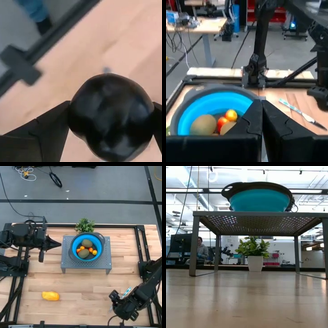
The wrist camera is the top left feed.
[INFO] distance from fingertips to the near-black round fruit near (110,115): 3.1 cm
